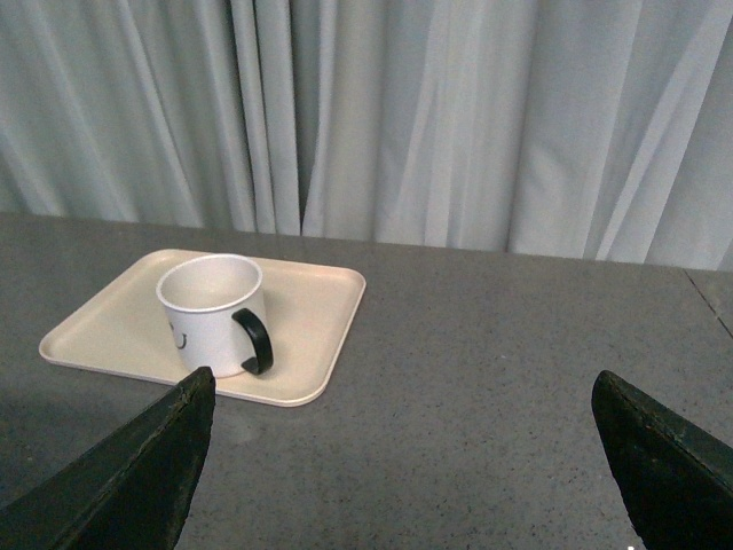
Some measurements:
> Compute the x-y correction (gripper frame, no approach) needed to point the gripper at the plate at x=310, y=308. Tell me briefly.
You'd move 74 millimeters left and 222 millimeters down.
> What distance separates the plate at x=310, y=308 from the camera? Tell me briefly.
The plate at x=310, y=308 sits about 527 millimeters away.
